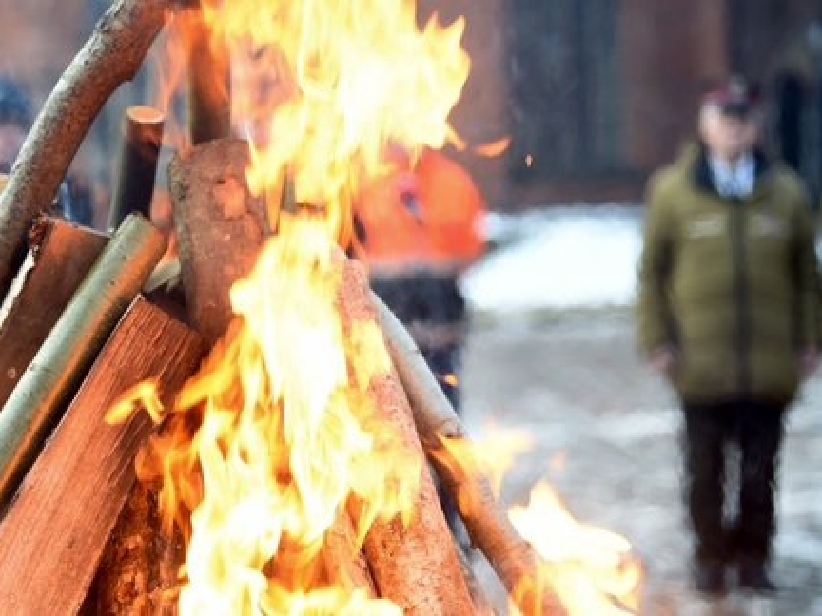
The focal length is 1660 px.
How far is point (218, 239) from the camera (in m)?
3.018
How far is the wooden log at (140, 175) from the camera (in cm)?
341.0
